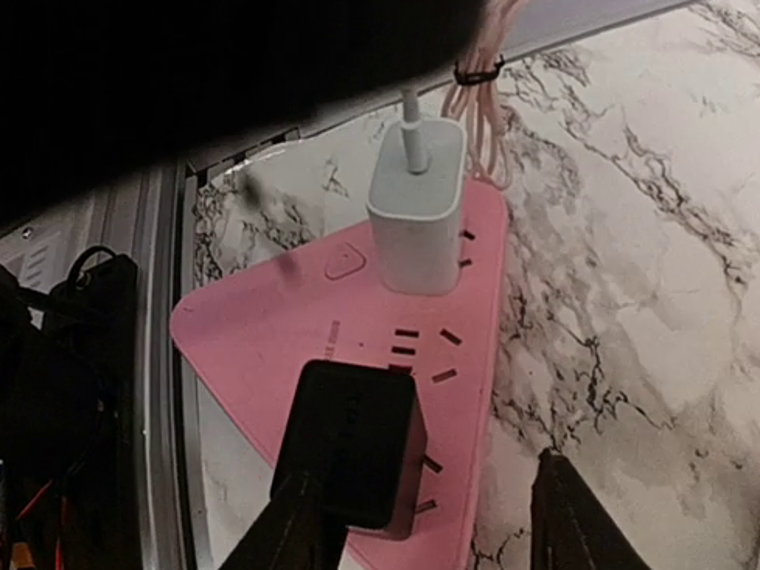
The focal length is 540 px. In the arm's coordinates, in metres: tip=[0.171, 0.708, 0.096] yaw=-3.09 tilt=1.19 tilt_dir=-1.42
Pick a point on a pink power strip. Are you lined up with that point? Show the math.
Pink power strip: pixel (247, 331)
Spot straight below the gripper: (462, 531)
Offset right in the picture ≈ -0.066 m
Offset up in the picture ≈ 0.064 m
Picture right, in the arm's axes = (cos(yaw), sin(yaw)) = (cos(-3.09), sin(-3.09)) = (-0.999, -0.052)
Picture up, in the arm's axes = (-sin(yaw), cos(yaw)) = (0.052, -0.999)
Move = offset right × picture right + offset up × picture up = -0.066 × (-0.999, -0.052) + 0.064 × (0.052, -0.999) = (0.069, -0.061) m
Goal = tip + move = (0.171, 0.708) + (0.069, -0.061) = (0.240, 0.647) m
Distance to move = √(0.069² + (-0.061)²) = 0.092 m
Lined up (within 0.02 m)? 0.092 ≥ 0.02, so no
